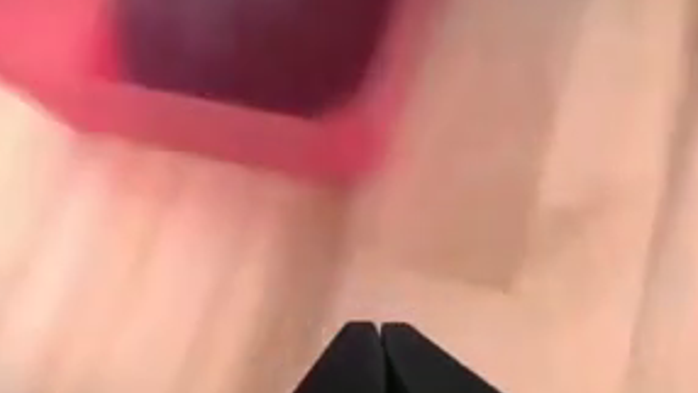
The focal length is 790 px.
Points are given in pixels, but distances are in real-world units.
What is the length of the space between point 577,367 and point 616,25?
0.160 metres

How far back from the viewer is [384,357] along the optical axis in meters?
0.091

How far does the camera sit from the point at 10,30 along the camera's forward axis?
34.7 centimetres

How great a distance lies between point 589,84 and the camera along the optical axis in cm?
35.7

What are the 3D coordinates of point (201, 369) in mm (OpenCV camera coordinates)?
(-62, 73, 327)

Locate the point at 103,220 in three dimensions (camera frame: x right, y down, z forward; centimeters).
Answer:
(-11.6, 1.2, 36.6)

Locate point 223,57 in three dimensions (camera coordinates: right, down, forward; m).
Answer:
(-0.056, -0.061, 0.350)

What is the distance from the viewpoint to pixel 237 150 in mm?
341

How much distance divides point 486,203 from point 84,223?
18.6 centimetres

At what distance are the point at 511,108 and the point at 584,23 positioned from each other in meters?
0.056

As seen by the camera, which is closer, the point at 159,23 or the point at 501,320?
the point at 501,320

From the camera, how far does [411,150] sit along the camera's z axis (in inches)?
14.06

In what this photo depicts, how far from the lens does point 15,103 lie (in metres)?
0.405

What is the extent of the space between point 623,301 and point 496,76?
116mm

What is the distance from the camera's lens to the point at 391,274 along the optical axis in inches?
13.11

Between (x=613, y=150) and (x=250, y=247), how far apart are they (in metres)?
0.162

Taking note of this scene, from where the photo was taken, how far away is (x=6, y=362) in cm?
34.3

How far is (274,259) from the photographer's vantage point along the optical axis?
0.344 meters

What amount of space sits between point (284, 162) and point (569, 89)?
131 millimetres
